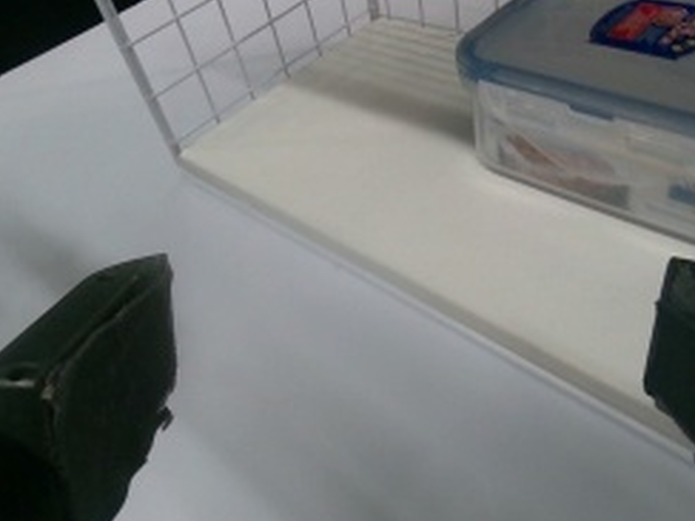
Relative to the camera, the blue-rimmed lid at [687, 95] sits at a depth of 17.9 cm.
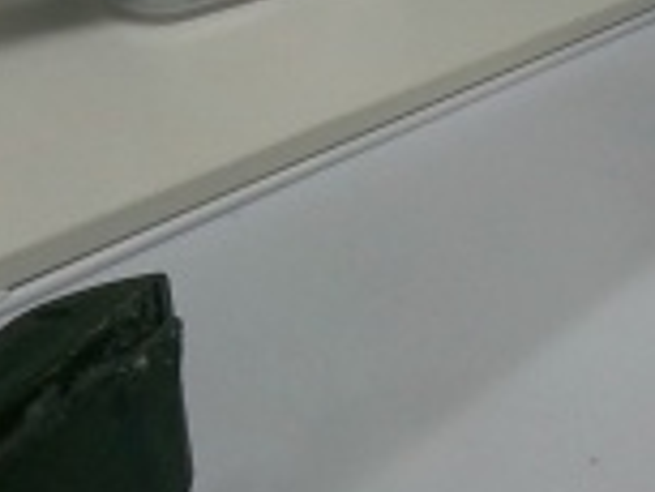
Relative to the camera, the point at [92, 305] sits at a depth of 8.5 cm.
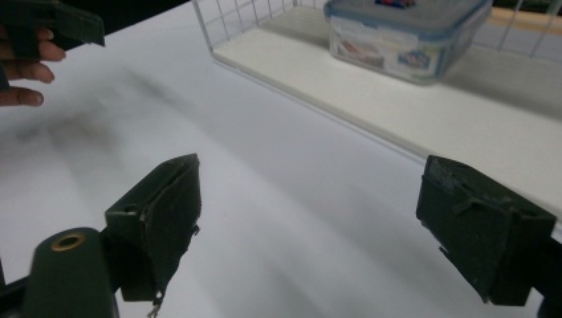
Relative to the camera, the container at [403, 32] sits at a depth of 22.3 cm.
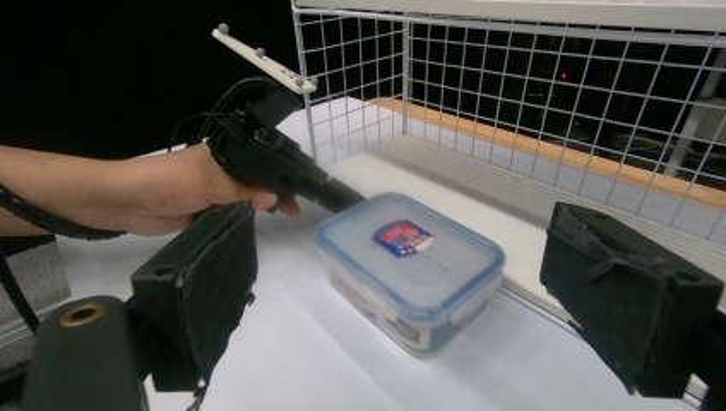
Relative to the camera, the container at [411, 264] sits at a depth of 24.5 cm.
